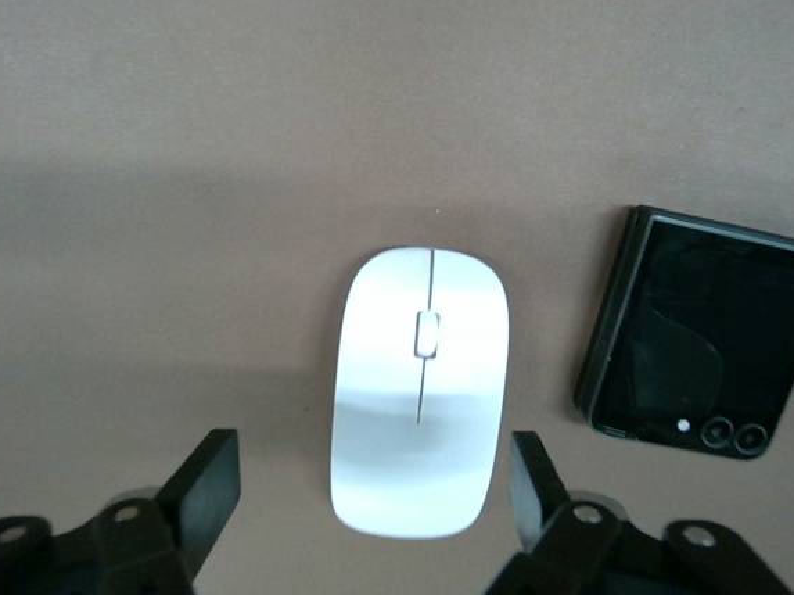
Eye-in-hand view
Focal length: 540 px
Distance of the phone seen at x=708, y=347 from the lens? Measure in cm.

Roughly 18.4 cm from the viewpoint.

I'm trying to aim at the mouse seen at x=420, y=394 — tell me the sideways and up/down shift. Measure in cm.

Move the gripper 1.4 cm right and 2.0 cm up.

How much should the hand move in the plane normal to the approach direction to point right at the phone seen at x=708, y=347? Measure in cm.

Go 11.4 cm right and 3.3 cm up.

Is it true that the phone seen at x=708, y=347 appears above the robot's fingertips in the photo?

Yes.

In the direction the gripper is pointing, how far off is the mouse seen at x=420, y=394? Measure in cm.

1.1 cm.

